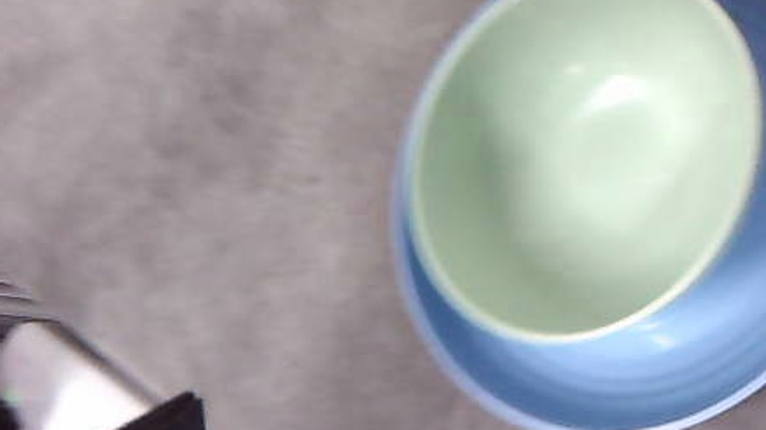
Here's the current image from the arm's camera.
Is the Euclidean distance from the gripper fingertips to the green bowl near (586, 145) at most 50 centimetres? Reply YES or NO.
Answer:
YES
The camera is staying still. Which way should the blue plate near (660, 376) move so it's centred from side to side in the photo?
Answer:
left
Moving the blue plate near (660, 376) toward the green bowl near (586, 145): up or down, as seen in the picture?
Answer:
up
